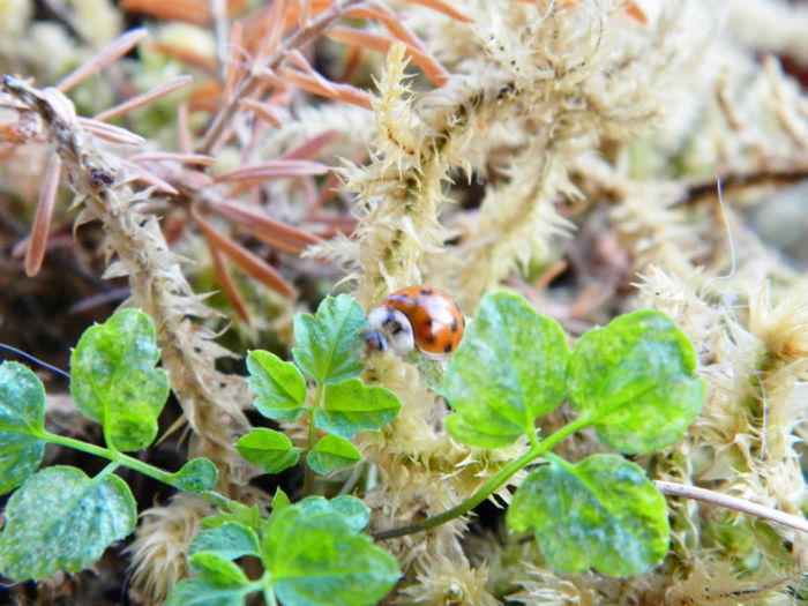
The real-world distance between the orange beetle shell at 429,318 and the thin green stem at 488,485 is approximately 1.3 centimetres.
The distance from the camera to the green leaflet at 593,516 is 5.7 centimetres.
